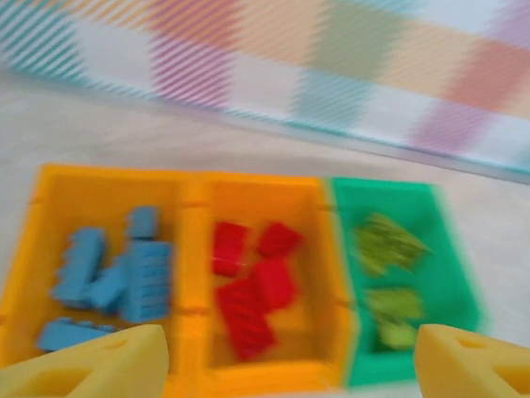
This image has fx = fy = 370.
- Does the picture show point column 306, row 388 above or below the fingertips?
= below
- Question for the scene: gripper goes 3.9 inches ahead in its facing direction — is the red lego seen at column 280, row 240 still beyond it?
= yes
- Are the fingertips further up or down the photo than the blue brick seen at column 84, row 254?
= down
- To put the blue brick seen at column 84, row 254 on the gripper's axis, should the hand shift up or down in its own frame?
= down
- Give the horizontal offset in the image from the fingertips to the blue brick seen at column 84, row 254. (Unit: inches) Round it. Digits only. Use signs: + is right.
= -7
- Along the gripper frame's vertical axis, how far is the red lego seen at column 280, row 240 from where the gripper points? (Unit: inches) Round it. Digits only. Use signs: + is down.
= 5
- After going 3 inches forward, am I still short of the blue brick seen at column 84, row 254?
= yes
